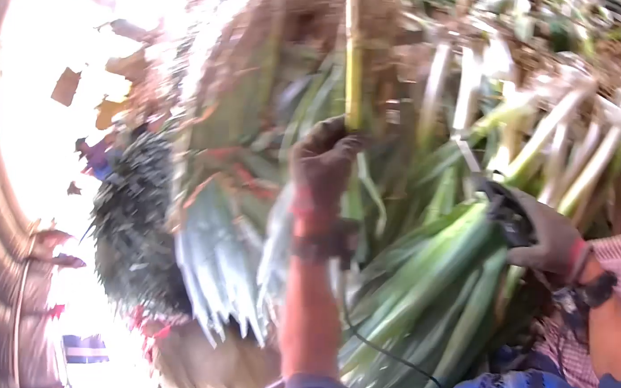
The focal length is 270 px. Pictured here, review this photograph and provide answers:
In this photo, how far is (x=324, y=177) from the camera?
11.98 inches

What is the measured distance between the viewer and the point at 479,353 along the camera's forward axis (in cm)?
29.3

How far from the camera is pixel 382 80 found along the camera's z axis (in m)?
0.599

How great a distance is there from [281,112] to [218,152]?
0.159 m

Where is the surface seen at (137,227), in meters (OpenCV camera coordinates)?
(-0.930, 0.173, 1.225)

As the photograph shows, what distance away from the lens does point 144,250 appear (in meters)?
1.201

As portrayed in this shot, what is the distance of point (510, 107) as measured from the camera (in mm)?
395

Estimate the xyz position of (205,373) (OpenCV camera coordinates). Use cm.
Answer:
(-47.6, 73.0, 89.4)

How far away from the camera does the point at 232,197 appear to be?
0.568 m

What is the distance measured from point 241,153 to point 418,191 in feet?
1.208

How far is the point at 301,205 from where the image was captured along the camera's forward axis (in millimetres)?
308

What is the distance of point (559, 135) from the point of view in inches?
13.14

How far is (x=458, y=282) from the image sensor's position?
1.154 feet

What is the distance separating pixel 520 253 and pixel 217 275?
2.141ft

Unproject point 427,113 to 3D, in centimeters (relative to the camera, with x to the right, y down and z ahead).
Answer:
(24.7, -17.5, 53.0)

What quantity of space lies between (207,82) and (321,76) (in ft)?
0.910

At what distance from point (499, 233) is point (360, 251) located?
25.0 centimetres
